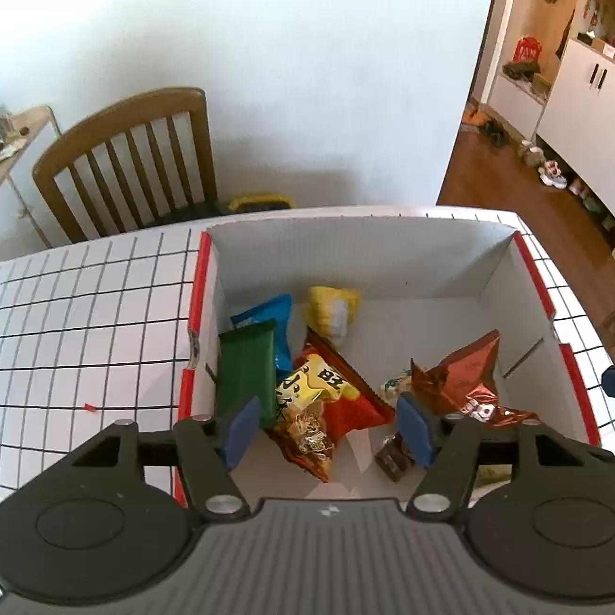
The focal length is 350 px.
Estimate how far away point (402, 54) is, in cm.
78.2
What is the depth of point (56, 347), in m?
0.310
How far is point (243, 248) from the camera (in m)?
0.282
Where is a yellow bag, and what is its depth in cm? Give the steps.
Position in the image: (332, 308)
Opposite edges: (307, 302), (353, 320)
Size in pixels = sqrt((353 - 307)^2 + (320 - 302)^2) = 49 px
Actual size ≈ 4.6 cm
Distance = focal length * actual size / size in pixels = 350 * 4.6 / 49 = 32.9 cm
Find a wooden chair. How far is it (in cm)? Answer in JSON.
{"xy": [138, 161], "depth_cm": 73.2}
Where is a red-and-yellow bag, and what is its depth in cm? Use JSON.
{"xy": [328, 398], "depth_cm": 24.5}
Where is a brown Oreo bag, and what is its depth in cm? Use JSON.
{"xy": [470, 383], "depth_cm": 22.9}
